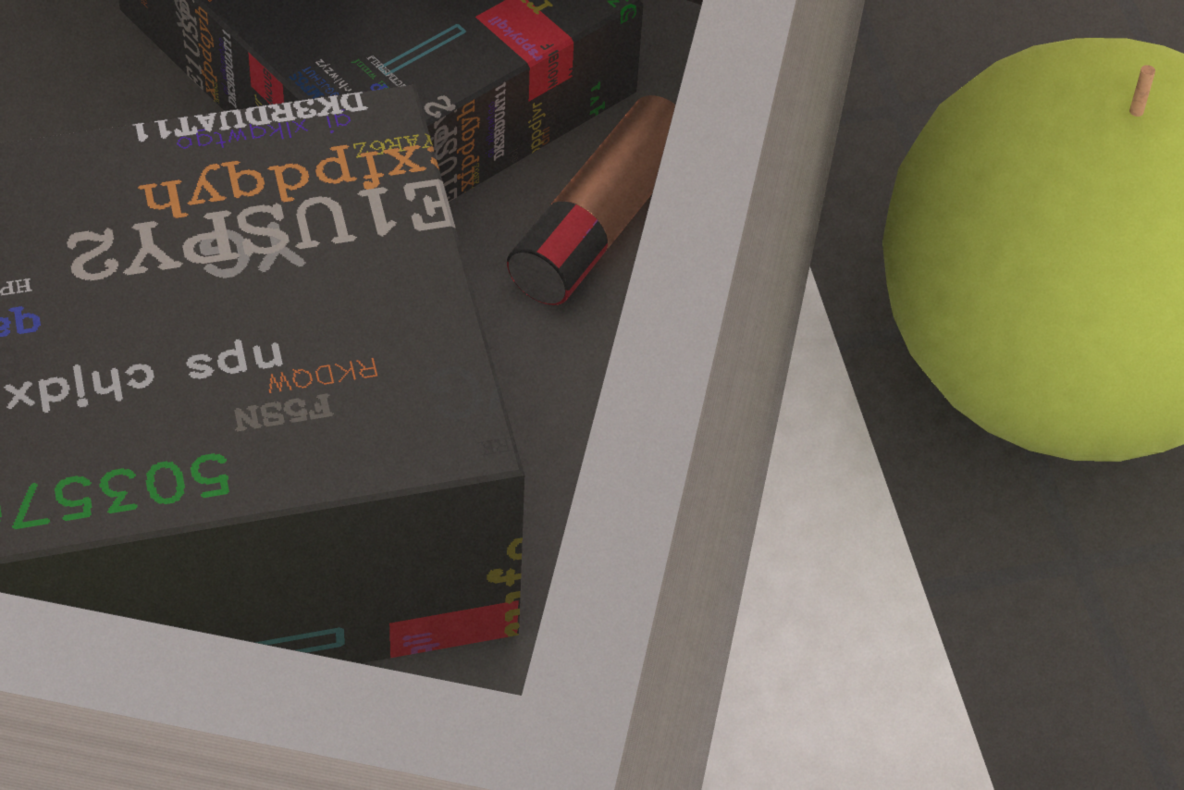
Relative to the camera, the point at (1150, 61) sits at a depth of 0.490 m.
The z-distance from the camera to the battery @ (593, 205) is 0.534 m.
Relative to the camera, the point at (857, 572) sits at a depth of 0.503 m.
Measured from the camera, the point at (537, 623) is 0.489 m away.
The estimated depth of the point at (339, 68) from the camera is 0.536 m.
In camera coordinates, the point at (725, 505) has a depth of 0.342 m.
